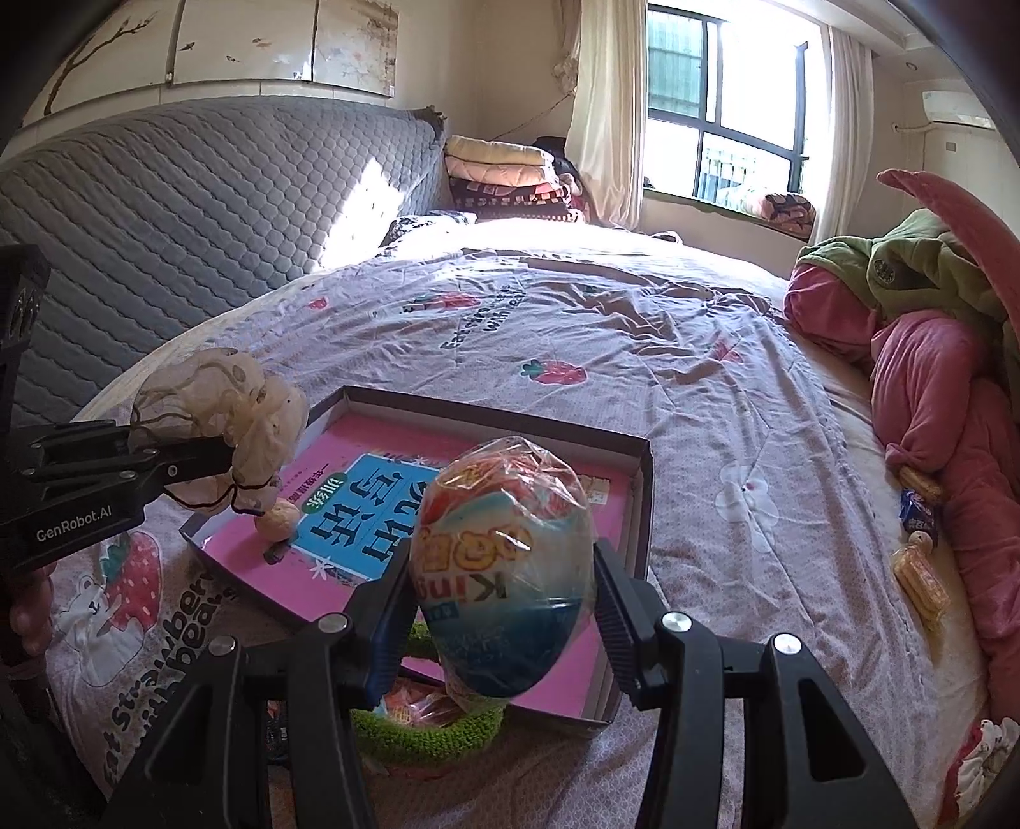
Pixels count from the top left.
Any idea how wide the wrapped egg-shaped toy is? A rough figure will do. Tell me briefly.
About 48 millimeters, judging by the image.
